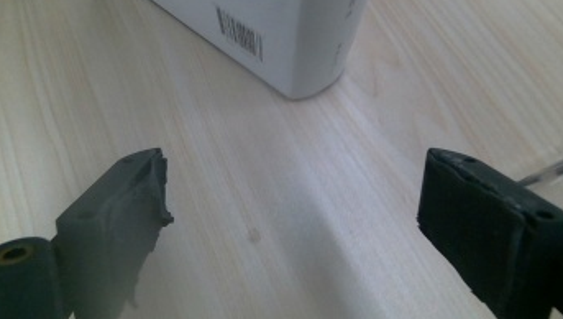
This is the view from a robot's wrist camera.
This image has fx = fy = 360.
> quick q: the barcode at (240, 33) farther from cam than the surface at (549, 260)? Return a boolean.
true
